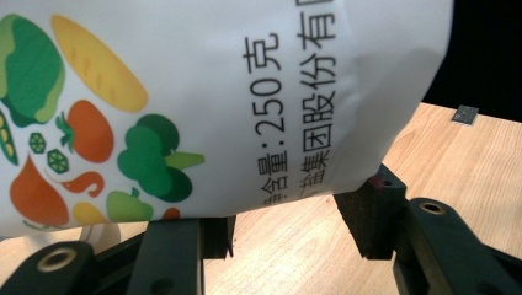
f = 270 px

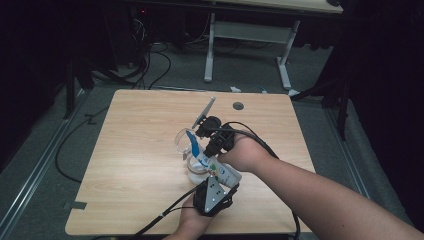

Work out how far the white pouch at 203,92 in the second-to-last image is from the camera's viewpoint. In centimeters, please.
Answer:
About 4.6 centimeters.
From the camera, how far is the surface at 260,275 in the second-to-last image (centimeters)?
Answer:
About 18.3 centimeters.
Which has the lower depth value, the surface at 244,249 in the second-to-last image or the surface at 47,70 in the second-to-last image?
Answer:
The surface at 47,70 in the second-to-last image.
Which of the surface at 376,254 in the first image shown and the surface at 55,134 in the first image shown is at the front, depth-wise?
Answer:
The surface at 55,134 in the first image shown.
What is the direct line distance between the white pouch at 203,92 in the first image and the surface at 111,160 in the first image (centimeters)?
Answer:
About 2.4 centimeters.
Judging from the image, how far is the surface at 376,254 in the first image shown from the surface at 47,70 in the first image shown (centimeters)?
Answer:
About 9.2 centimeters.
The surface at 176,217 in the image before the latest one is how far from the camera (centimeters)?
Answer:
About 6.2 centimeters.
